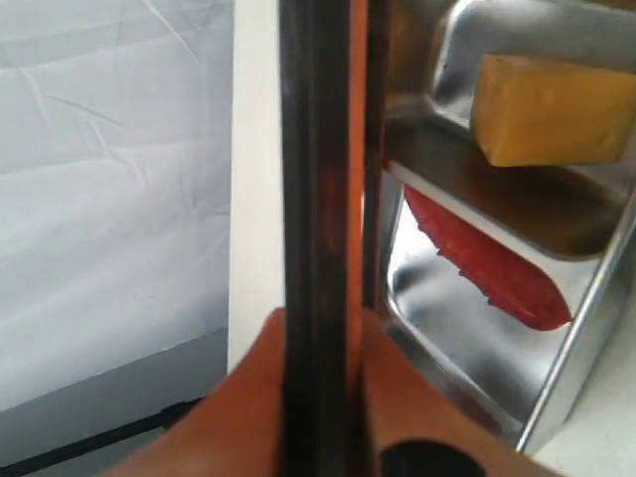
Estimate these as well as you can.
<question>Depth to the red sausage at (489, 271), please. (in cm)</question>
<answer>about 20.7 cm</answer>
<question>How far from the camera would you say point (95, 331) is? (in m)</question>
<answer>about 0.603 m</answer>
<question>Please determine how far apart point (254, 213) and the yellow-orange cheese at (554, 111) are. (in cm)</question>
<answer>about 34.9 cm</answer>
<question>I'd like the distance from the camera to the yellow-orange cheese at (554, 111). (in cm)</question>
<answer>about 17.0 cm</answer>
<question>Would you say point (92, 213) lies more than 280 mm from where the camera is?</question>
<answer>yes</answer>
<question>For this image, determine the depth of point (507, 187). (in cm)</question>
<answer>about 19.5 cm</answer>
